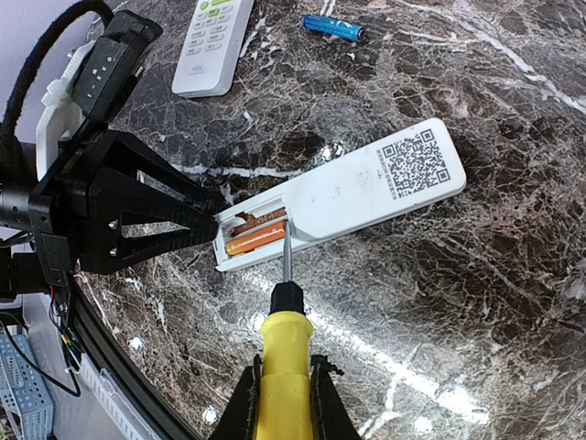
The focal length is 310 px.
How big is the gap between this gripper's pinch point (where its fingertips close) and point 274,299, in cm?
3.3

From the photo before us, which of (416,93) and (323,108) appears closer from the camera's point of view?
(416,93)

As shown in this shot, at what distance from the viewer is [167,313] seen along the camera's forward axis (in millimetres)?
244

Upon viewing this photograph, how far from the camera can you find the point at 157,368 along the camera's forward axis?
9.91 inches

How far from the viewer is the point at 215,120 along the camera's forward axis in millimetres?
223

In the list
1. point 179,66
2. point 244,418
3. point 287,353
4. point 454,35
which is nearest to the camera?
point 244,418

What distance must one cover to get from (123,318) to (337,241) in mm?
239

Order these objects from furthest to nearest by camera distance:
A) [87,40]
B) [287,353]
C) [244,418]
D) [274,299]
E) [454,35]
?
[87,40]
[454,35]
[274,299]
[287,353]
[244,418]

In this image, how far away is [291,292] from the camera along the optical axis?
0.383 feet

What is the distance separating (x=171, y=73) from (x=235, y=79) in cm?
8.6

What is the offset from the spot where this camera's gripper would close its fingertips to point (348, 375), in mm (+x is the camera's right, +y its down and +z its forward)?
(37, 37, 70)

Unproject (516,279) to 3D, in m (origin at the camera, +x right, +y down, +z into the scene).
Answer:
(0.113, 0.028, 0.122)

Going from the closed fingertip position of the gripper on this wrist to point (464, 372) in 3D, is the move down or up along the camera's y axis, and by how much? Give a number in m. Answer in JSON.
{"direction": "down", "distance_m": 0.027}

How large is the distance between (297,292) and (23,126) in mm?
594

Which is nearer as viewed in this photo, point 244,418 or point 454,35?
point 244,418

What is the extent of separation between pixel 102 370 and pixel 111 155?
282 millimetres

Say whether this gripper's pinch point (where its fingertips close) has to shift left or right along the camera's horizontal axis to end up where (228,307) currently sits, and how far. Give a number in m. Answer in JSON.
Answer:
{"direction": "left", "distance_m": 0.039}

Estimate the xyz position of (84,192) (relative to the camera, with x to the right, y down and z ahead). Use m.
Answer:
(-0.097, -0.013, 0.130)

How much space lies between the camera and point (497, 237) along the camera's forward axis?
0.128m

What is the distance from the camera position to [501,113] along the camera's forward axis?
127 mm

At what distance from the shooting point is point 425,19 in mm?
146

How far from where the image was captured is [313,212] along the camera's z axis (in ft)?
0.511

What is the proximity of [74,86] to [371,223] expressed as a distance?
0.513 feet

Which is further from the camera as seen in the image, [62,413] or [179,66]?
[62,413]

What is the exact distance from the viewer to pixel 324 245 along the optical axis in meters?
0.175

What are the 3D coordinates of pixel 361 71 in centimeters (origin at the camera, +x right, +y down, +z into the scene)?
(4.5, -8.8, 16.7)

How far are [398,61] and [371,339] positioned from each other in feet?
0.513
